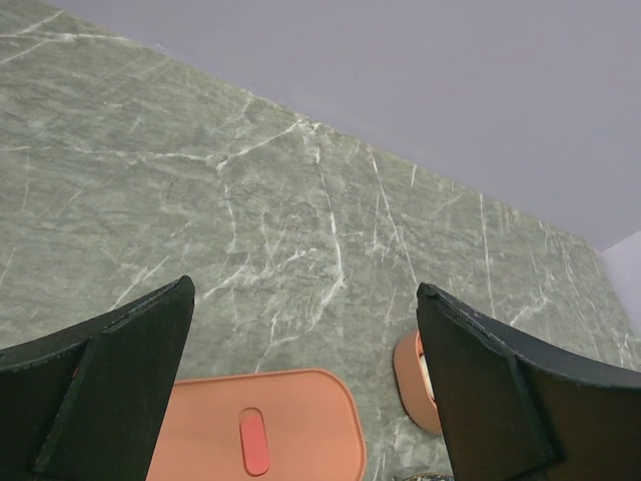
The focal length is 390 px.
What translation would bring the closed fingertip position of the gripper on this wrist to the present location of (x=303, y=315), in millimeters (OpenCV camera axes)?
(-9, 52, 231)

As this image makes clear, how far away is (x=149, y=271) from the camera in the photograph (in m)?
0.328

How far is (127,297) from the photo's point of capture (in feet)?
1.012

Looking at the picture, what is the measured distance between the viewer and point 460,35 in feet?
1.586

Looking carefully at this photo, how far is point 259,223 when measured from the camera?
1.359ft

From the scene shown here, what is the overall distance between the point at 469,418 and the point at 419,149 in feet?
1.884

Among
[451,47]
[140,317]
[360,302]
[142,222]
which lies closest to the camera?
[140,317]

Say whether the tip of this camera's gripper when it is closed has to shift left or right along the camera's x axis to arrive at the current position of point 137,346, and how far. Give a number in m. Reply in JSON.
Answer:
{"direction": "left", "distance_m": 0.043}

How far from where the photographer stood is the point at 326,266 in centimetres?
42.7

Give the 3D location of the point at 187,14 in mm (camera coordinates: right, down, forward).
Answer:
(-154, -269, 456)

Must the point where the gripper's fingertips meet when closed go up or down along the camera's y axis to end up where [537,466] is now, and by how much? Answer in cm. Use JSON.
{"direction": "down", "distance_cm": 2.2}

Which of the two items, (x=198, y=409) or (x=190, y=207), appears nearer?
(x=198, y=409)

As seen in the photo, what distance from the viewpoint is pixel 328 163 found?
0.526m

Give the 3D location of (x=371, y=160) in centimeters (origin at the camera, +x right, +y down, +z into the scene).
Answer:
(7.7, -12.1, 58.0)

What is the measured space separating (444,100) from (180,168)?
1.238ft

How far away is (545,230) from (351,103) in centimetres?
46.8

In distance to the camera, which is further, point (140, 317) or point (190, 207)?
point (190, 207)

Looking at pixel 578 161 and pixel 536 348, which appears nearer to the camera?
pixel 536 348

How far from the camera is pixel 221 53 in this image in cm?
49.3

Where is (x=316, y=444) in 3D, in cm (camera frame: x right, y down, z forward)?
(-0.2, 16.1, 31.2)

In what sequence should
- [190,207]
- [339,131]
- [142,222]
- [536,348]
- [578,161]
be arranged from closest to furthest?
[536,348] < [142,222] < [190,207] < [339,131] < [578,161]

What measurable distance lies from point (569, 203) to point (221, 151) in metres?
0.650

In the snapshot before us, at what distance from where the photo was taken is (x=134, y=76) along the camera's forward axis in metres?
0.439

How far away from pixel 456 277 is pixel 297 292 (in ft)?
0.820

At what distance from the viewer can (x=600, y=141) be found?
617 mm

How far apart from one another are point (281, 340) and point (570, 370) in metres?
0.302

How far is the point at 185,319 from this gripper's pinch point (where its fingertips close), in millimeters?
44
